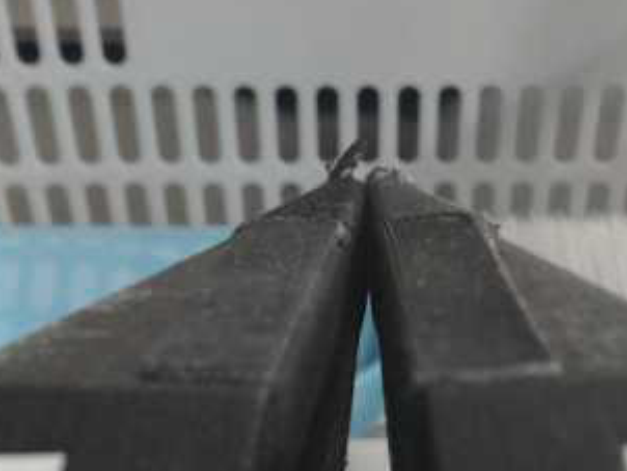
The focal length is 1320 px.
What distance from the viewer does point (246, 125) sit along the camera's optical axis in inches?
21.81

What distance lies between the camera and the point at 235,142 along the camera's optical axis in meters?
0.54

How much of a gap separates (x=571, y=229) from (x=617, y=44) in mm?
75

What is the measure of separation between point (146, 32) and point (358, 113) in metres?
0.09

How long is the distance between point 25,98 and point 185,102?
63 mm

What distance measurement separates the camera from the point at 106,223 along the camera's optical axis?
567 millimetres

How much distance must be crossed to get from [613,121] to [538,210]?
0.05m

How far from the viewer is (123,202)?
55.0 cm

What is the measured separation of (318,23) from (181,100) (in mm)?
64

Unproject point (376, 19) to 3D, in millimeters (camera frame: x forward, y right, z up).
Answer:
(508, 24, 84)

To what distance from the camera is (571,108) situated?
54.0 centimetres

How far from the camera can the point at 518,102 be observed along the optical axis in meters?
0.53

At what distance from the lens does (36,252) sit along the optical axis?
51.3 cm

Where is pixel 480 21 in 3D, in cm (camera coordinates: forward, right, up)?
(50.8, 6.5, 8.3)

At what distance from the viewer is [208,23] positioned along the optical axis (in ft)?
1.67

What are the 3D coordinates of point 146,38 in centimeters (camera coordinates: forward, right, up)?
(51.3, -6.5, 7.6)

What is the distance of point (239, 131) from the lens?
0.55 metres

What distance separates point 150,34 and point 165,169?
59 millimetres
